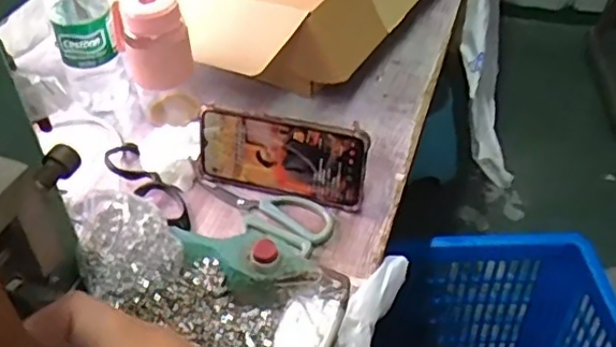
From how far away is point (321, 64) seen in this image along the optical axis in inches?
28.41

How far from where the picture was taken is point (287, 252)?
19.64 inches

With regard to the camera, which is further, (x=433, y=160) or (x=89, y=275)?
(x=433, y=160)

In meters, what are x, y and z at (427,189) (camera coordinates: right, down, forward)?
(0.306, 0.041, 1.682)

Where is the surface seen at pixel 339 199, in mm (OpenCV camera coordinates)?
(30, 25, 629)

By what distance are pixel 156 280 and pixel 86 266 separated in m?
0.05

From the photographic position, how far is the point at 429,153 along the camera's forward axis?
1604 millimetres

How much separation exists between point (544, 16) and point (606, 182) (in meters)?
0.93

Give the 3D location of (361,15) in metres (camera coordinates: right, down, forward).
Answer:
(0.064, -0.191, 0.785)

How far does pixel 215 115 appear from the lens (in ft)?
2.05

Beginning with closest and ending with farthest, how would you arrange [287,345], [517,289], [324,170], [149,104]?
1. [287,345]
2. [324,170]
3. [149,104]
4. [517,289]

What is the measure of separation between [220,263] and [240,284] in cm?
2.4

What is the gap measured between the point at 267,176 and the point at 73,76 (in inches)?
10.78

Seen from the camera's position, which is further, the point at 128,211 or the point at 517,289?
the point at 517,289

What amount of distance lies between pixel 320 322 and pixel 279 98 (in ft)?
1.15

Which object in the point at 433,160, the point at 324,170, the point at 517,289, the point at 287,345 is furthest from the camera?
the point at 433,160

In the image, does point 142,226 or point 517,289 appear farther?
point 517,289

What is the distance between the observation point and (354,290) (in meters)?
0.56

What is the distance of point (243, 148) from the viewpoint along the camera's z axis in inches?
24.88

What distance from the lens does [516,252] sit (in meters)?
1.04

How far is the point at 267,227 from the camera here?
0.61 m

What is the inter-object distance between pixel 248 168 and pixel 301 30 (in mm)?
164

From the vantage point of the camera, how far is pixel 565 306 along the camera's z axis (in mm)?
1119
